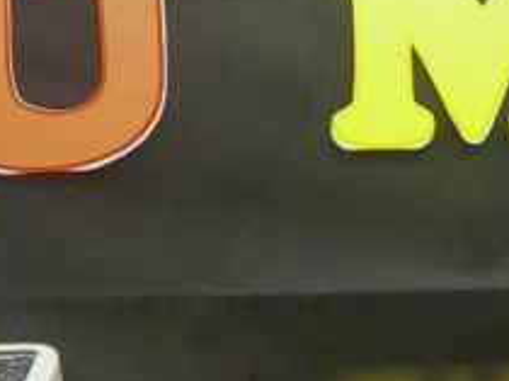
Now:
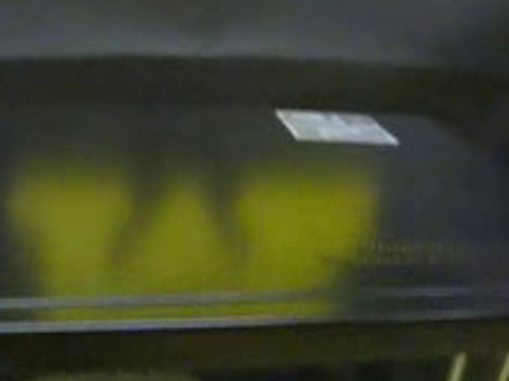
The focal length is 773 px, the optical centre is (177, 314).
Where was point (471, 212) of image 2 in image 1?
out of view
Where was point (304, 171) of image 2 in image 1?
out of view
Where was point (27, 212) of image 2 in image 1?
out of view
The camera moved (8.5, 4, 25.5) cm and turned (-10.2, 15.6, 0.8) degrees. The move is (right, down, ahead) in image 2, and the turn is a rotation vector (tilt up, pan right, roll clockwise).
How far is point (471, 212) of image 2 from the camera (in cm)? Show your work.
Same point in image 1: out of view, so can't triangulate
Depth ~ 24.0 cm
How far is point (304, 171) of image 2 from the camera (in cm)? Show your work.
Same point in image 1: out of view, so can't triangulate
Depth ~ 26.6 cm
